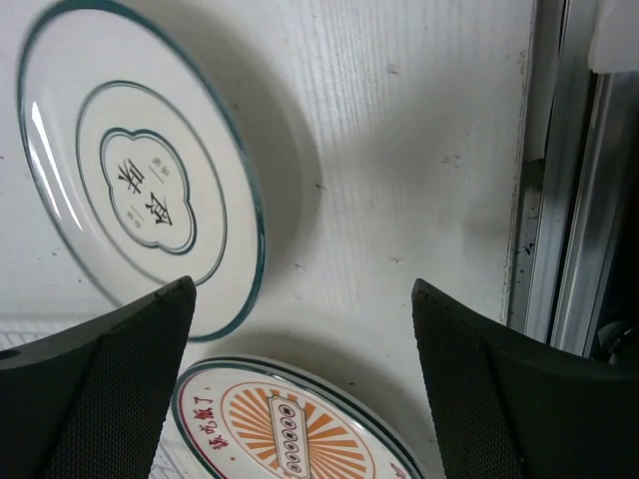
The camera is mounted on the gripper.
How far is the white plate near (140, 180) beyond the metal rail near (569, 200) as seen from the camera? Around 8.5 cm
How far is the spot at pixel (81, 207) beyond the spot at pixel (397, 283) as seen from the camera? Around 7.3 cm
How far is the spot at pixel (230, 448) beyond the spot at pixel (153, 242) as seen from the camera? Around 7.5 cm
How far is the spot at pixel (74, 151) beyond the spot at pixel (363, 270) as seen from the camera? Around 4.2 cm
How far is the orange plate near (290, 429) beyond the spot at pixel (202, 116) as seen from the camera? Around 9.3 cm
